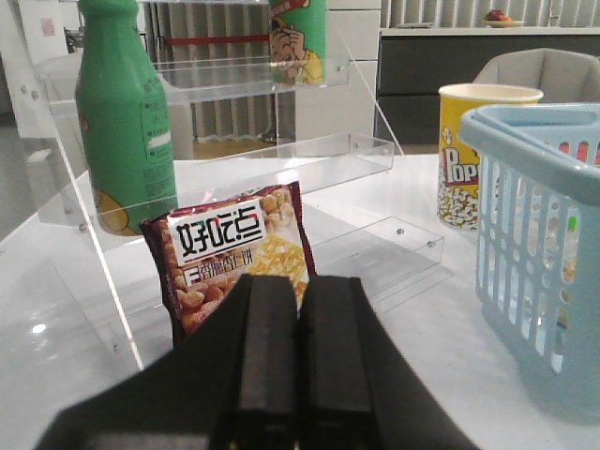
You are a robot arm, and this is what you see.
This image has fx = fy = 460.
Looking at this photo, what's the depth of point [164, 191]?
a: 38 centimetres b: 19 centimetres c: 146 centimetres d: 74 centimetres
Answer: a
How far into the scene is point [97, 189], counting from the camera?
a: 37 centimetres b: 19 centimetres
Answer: a
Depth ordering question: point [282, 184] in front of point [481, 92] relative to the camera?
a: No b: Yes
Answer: b
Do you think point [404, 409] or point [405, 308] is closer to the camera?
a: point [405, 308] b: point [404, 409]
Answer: b
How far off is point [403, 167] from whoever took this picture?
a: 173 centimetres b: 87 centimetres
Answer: b
